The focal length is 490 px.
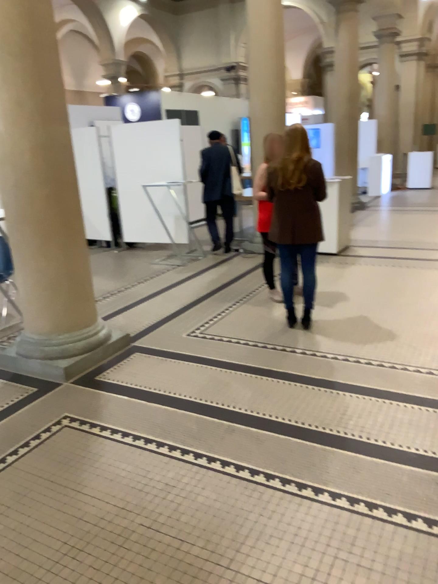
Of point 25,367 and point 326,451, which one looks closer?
point 326,451

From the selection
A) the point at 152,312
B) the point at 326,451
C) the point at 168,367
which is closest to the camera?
the point at 326,451

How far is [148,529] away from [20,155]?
8.02 ft

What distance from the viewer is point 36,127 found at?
3.20 meters

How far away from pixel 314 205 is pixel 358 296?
136 centimetres

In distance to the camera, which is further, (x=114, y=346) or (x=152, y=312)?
(x=152, y=312)

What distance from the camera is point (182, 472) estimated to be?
95.7 inches

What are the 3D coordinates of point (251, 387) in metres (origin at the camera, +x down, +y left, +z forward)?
(0.64, -0.20, 3.23)

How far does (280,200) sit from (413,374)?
5.34 ft

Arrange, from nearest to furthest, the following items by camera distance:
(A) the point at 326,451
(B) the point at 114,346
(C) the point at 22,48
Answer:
1. (A) the point at 326,451
2. (C) the point at 22,48
3. (B) the point at 114,346

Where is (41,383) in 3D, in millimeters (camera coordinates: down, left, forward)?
(654, 1258, 3447)

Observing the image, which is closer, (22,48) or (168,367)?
(22,48)

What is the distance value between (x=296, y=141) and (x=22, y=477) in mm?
2927

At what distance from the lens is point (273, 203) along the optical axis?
396cm

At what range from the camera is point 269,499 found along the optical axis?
7.25 ft

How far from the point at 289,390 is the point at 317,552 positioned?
1325mm

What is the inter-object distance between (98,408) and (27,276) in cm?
110

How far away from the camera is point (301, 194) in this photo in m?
3.81

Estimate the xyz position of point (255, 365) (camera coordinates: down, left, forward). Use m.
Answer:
(0.54, -0.26, 3.57)

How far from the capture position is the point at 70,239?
351 centimetres

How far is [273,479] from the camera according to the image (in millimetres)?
2344

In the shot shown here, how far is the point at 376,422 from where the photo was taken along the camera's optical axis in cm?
275

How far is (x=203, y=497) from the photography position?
2.25 meters
